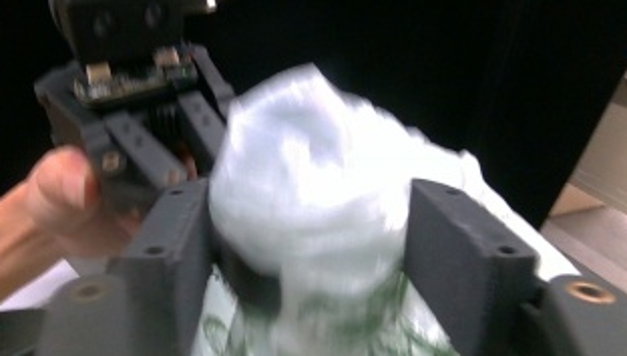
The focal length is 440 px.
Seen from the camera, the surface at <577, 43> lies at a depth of 1.36 m.
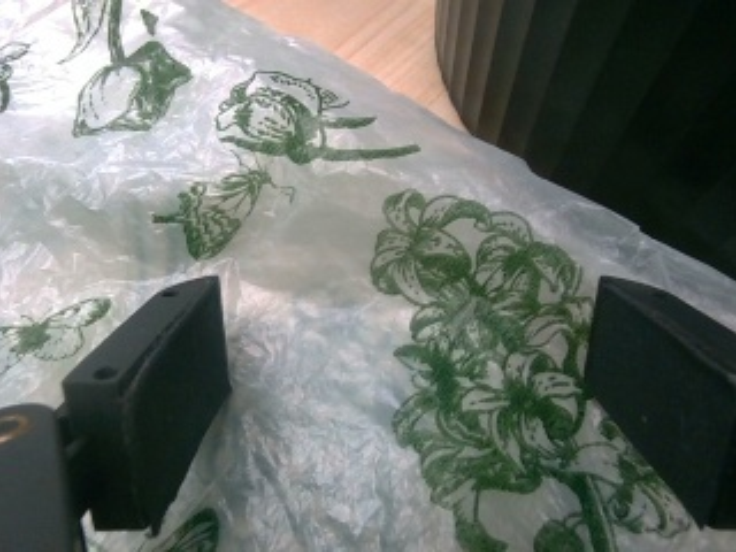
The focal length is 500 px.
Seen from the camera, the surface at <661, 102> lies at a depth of 0.10 m.
